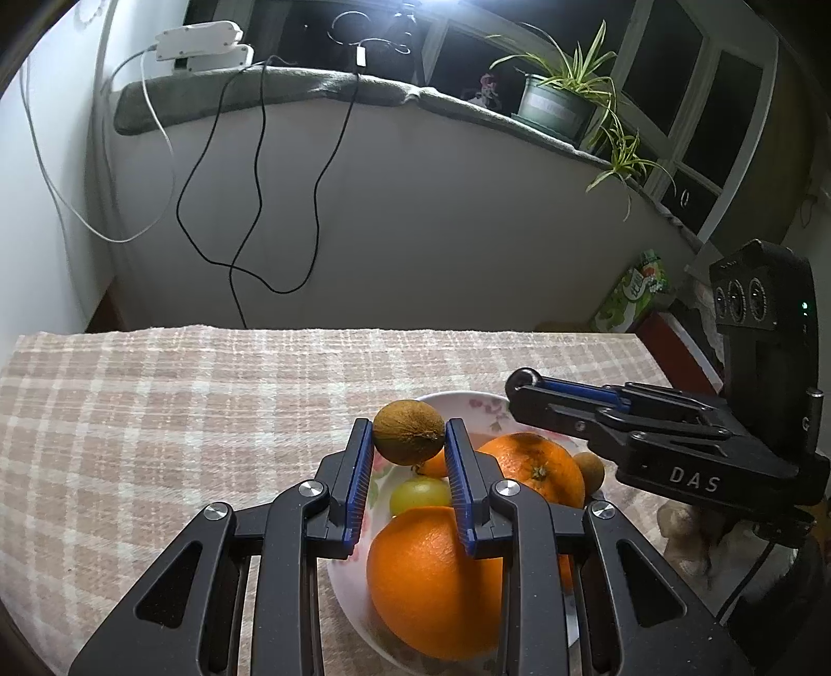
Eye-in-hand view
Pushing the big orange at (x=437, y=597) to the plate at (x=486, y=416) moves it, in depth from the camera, farther
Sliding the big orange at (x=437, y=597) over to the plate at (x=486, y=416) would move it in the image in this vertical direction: up.
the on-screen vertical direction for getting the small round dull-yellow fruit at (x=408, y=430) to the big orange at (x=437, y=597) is down
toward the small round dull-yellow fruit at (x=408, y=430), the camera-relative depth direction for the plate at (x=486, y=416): closer
